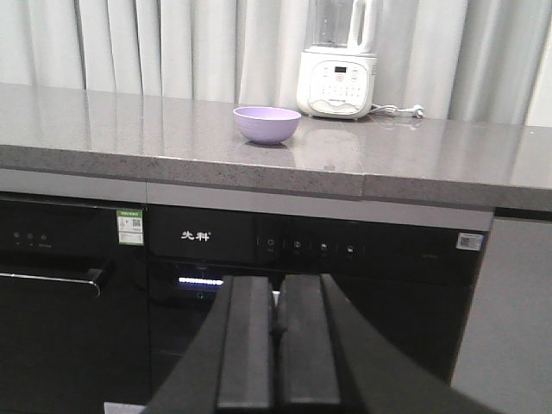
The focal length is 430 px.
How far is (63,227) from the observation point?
75.3 cm

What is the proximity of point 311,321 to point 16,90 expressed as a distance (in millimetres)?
1372

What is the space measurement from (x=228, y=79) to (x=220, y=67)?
1.66 inches

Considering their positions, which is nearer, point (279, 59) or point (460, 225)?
point (460, 225)

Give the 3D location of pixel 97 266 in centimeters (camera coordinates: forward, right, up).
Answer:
(77.9, -32.1, -13.4)

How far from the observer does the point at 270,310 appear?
99 mm

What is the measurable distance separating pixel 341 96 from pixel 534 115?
62.2 centimetres

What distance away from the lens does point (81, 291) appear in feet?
2.471

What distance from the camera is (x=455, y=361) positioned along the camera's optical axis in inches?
32.77

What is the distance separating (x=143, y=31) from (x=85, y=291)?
2.624 ft

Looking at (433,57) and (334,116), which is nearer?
(334,116)

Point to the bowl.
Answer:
(268,124)

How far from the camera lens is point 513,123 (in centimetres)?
128.1

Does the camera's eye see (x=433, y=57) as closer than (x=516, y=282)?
No

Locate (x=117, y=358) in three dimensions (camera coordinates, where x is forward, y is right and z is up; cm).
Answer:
(84.9, -31.1, -32.6)

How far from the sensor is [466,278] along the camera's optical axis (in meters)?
0.768

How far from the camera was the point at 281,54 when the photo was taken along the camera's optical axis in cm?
125.0

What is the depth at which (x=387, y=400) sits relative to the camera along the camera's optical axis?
0.065 meters
